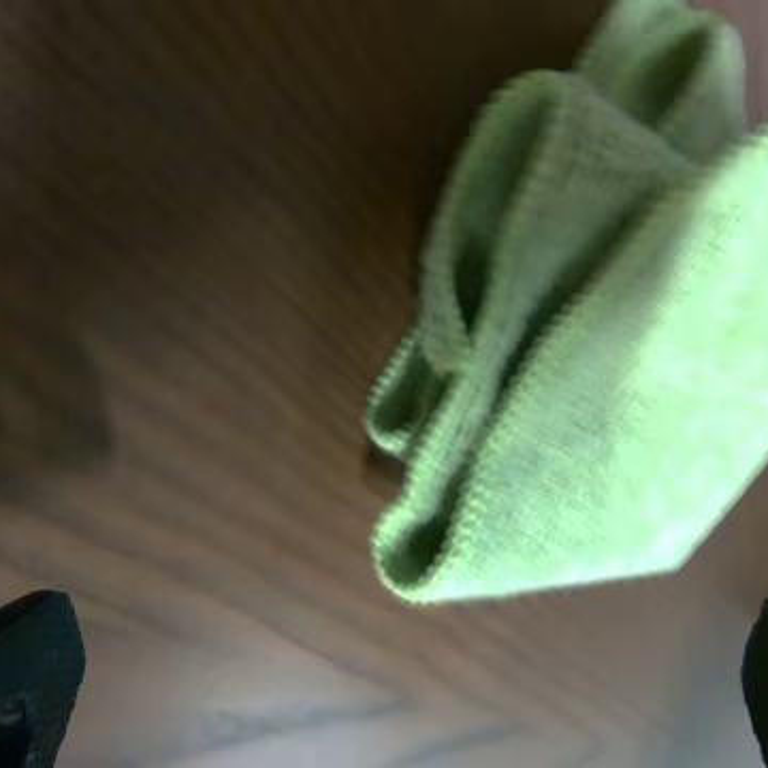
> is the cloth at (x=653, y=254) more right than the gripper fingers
Yes
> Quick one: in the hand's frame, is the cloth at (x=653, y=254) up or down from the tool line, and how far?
Up 3.7 cm
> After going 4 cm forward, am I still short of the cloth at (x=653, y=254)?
Yes
